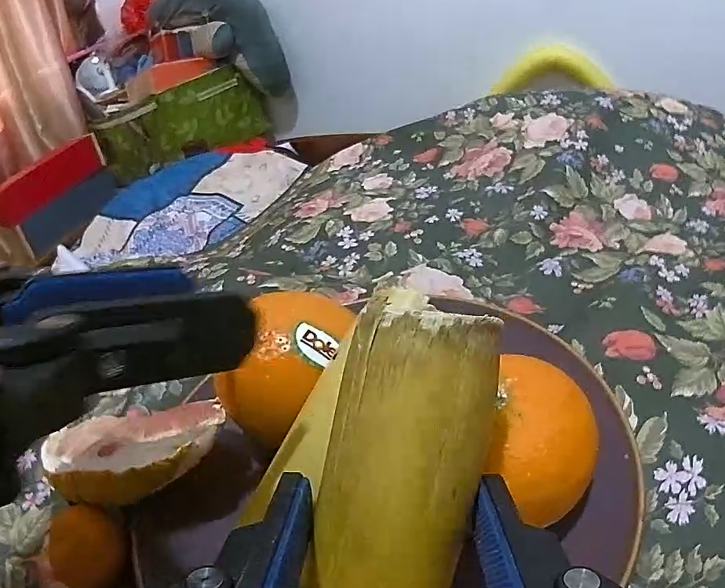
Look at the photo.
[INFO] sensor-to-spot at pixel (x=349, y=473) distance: 0.100 meters
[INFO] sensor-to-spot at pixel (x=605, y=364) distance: 0.202 meters
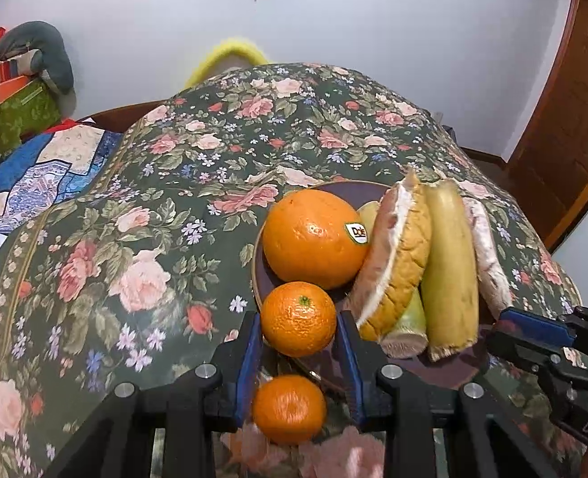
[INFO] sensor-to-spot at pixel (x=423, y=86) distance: 1.333 meters
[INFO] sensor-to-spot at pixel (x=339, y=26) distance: 1.043 meters
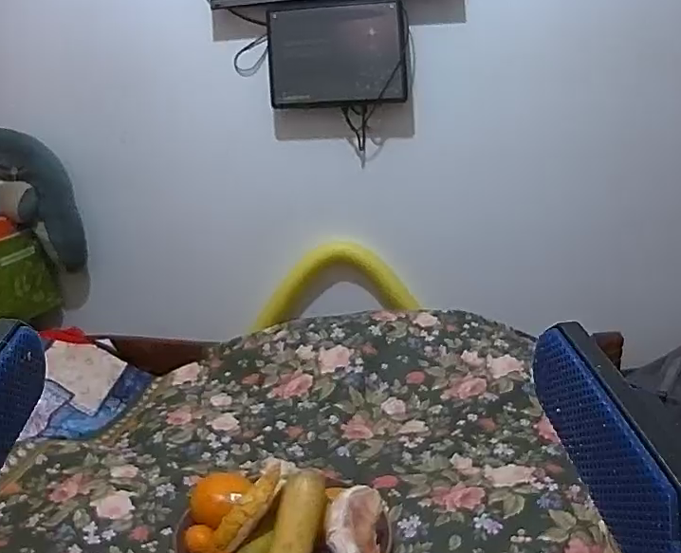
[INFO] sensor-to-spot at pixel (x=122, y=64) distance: 1.718 meters
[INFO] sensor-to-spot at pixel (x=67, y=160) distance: 1.835 meters
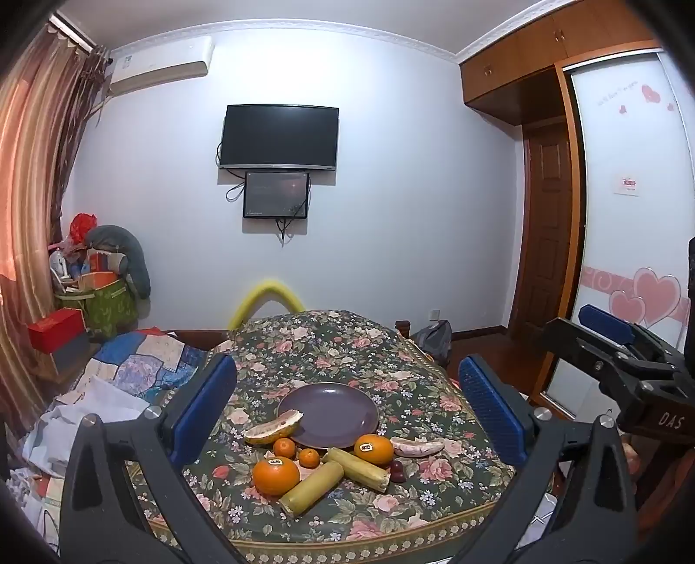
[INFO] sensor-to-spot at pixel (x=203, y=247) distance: 1.529 meters
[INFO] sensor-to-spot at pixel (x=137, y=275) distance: 1.324 meters
